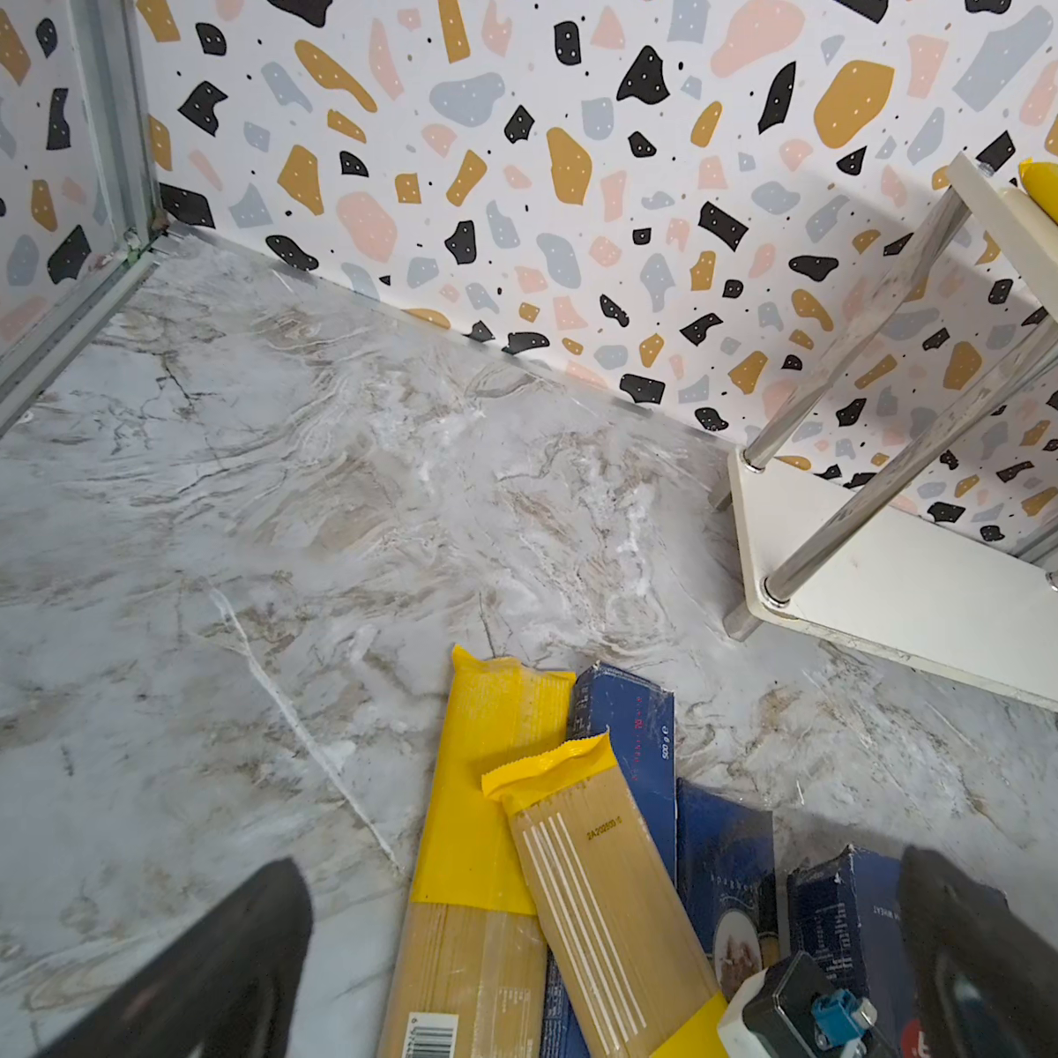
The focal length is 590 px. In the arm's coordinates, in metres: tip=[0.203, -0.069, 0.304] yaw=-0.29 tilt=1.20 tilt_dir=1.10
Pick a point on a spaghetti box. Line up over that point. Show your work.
Spaghetti box: at (726, 835)
Where the gripper would land: (367, 1015)
Error right in the image ≈ 0.212 m
Error up in the image ≈ 0.098 m
Image right, in the arm's axes = (cos(yaw), sin(yaw)) = (cos(-0.29), sin(-0.29)) = (0.958, -0.286)
Image up, in the arm's axes = (-sin(yaw), cos(yaw)) = (0.286, 0.958)
Move = error right · image right + error up · image up = 0.212 · (0.958, -0.286) + 0.098 · (0.286, 0.958) = (0.231, 0.033) m
Target = tip + move = (0.203, -0.069) + (0.231, 0.033) = (0.434, -0.036) m
Length of the move = √(0.231² + 0.033²) = 0.233 m
Already lined up (within 0.02 m)? 0.233 ≥ 0.02, so no
